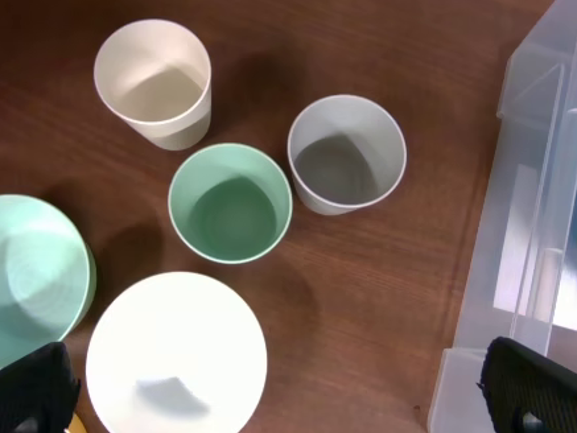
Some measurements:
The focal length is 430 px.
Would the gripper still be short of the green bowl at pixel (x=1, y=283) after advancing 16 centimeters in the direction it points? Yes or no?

Yes.

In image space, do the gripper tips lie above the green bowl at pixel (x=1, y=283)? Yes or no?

No.

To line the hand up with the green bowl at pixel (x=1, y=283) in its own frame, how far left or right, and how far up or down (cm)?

To line the gripper up with the green bowl at pixel (x=1, y=283) in its own frame, it should move 22.1 centimeters to the left and 12.5 centimeters down.

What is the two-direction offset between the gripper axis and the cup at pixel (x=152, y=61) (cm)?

Adjust 10.0 centimeters to the left and 3.3 centimeters up.

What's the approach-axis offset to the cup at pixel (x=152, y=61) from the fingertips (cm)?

27.1 centimeters from the fingertips.

